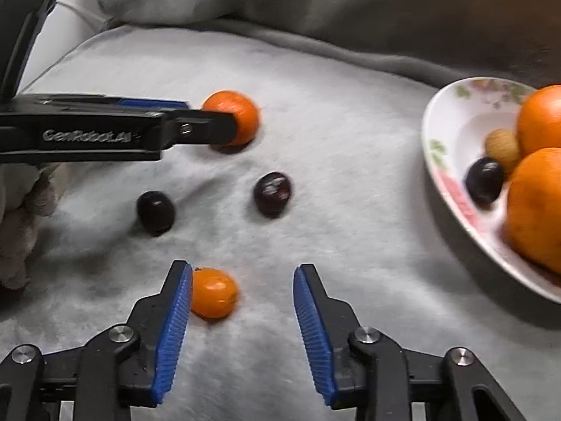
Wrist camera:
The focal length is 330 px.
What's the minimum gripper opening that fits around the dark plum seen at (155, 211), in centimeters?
2.2 cm
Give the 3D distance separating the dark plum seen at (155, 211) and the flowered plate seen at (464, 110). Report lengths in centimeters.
21.2 cm
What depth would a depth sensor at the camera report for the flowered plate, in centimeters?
18.3 cm
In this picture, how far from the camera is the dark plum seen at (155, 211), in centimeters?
18.1 cm
